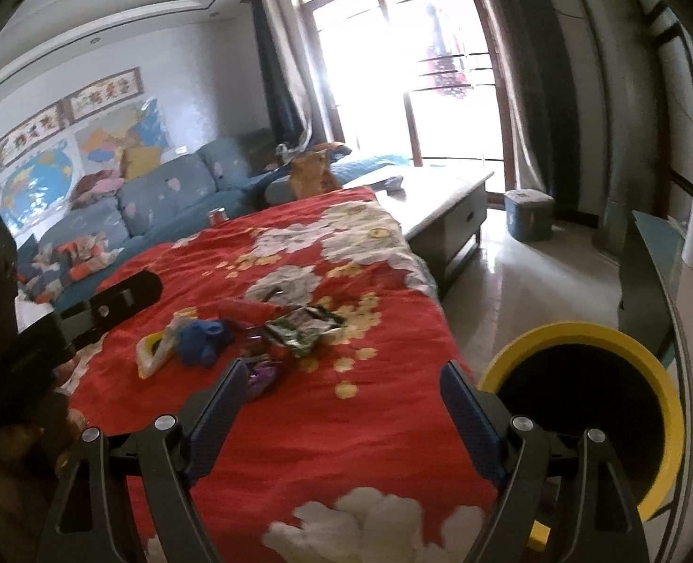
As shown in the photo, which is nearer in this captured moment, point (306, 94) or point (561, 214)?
point (561, 214)

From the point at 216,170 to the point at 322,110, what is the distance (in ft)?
3.900

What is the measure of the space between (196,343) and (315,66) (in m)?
2.903

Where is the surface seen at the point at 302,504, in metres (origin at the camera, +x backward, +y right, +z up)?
(-0.135, -0.026, -0.136)

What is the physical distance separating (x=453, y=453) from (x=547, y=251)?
1.586 metres

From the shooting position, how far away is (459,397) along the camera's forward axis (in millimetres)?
93

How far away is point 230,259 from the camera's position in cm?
50.1

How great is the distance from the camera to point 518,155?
58.65 inches

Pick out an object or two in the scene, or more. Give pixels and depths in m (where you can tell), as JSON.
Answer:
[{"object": "low white table", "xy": [444, 202], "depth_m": 1.003}, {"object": "yellow-rimmed bin", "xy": [594, 403]}, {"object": "blue sofa", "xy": [168, 193], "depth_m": 2.177}, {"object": "small blue bin", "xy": [529, 211], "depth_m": 1.337}]

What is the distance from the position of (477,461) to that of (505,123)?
224.6 cm

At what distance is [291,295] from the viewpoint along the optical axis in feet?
1.169

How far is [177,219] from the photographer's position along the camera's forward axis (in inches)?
74.31

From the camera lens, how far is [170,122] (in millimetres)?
2265

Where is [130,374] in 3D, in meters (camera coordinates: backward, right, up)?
(-0.273, -0.272, -0.115)

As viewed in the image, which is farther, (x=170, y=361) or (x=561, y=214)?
(x=561, y=214)

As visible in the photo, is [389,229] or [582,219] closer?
[389,229]

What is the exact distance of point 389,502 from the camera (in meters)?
0.127

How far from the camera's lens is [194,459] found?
6.0 cm
